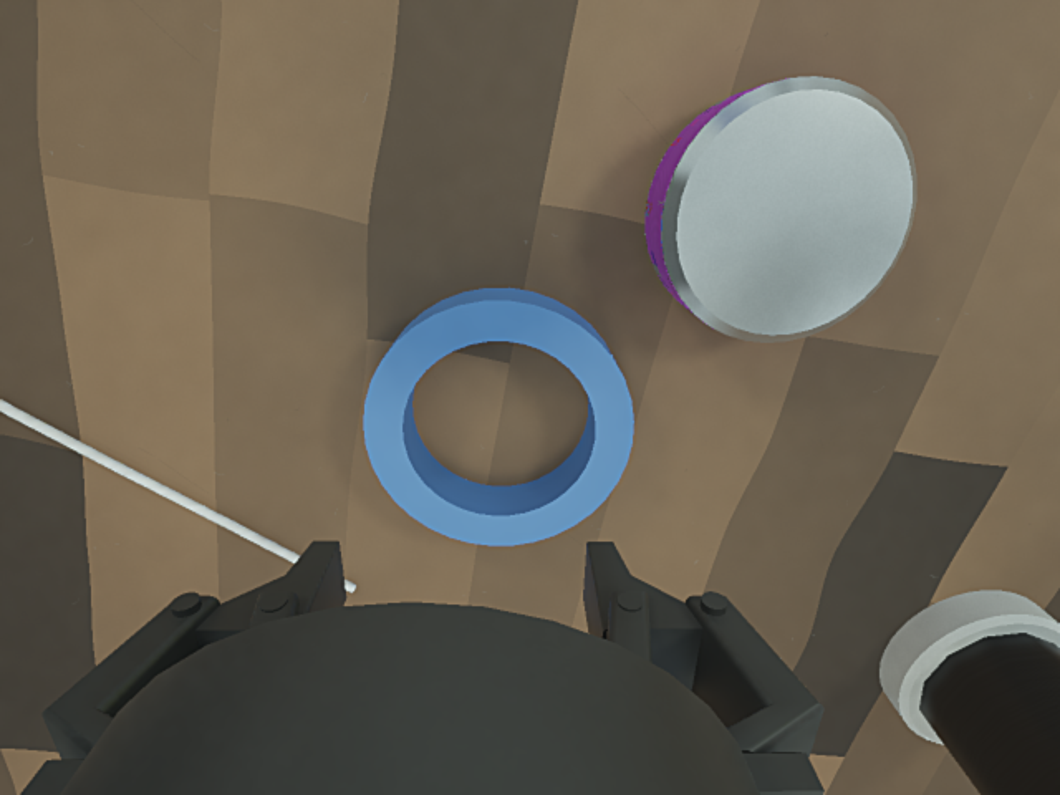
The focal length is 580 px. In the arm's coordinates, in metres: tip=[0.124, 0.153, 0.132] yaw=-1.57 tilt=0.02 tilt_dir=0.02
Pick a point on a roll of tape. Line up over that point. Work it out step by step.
Roll of tape: at (481, 502)
Going straight down, the gripper lands at: (489, 374)
Offset right in the picture ~ -0.003 m
Offset up in the picture ~ -0.053 m
Picture right, in the arm's axes = (cos(yaw), sin(yaw)) = (cos(-1.57), sin(-1.57)) = (0.001, -1.000)
Picture up, in the arm's axes = (-sin(yaw), cos(yaw)) = (1.000, 0.001)
Move = offset right * picture right + offset up * picture up = -0.003 * (0.001, -1.000) + (-0.053) * (1.000, 0.001) = (-0.053, 0.003) m
Target = tip + move = (0.124, 0.153) + (-0.053, 0.003) = (0.071, 0.156) m
Length of the move = sqrt((-0.053)**2 + 0.003**2) = 0.053 m
Lined up already (within 0.02 m)? 0.053 >= 0.02, so no
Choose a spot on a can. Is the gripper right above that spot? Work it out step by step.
Can: at (782, 207)
Going straight down, the gripper lands at: (489, 374)
Offset right in the picture ~ 0.097 m
Offset up in the picture ~ 0.071 m
Picture right, in the arm's axes = (cos(yaw), sin(yaw)) = (cos(-1.57), sin(-1.57)) = (0.001, -1.000)
Picture up, in the arm's axes = (-sin(yaw), cos(yaw)) = (1.000, 0.001)
Move = offset right * picture right + offset up * picture up = 0.097 * (0.001, -1.000) + 0.071 * (1.000, 0.001) = (0.071, -0.097) m
Target = tip + move = (0.124, 0.153) + (0.071, -0.097) = (0.195, 0.056) m
Length of the move = sqrt(0.071**2 + (-0.097)**2) = 0.120 m
Lined up (within 0.02 m)? 0.120 >= 0.02, so no
